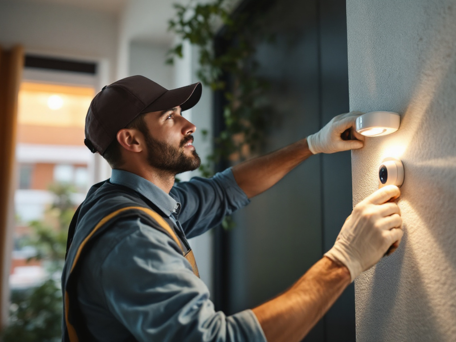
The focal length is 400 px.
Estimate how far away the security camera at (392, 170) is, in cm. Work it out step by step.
Edges: (391, 157), (391, 184)
Actual span ≈ 5.5 cm
Apparent span = 184 − 157 = 27 px
Depth = focal length × actual span ÷ apparent span = 400 × 5.5 ÷ 27 = 81.5 cm
